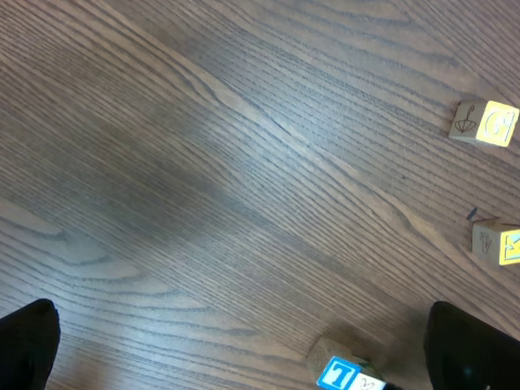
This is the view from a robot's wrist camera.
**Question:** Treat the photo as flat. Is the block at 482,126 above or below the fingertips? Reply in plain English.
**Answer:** In the photo, the block at 482,126 is above the fingertips.

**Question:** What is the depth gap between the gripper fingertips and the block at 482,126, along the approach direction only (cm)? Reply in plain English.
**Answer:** Only counting the approach direction, the block at 482,126 is forward of the fingertip plane by 19.4 cm.

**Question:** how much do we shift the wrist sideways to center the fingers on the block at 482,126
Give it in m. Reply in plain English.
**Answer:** Taken left-right from the claw, the block at 482,126 is located 0.188 m to the right.

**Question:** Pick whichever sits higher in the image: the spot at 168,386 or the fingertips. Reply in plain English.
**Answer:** The fingertips are higher in the image.

